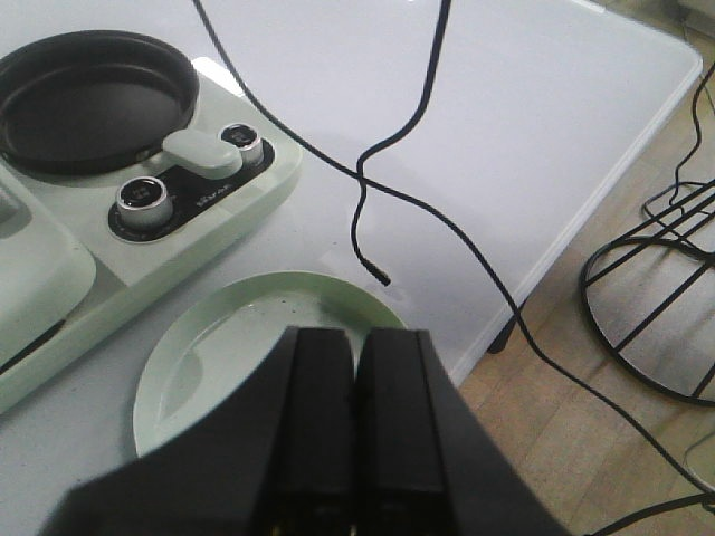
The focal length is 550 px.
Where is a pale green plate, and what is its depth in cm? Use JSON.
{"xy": [209, 351], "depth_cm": 38.1}
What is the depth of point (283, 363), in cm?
9.7
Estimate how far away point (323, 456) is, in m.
0.08
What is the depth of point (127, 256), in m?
0.36
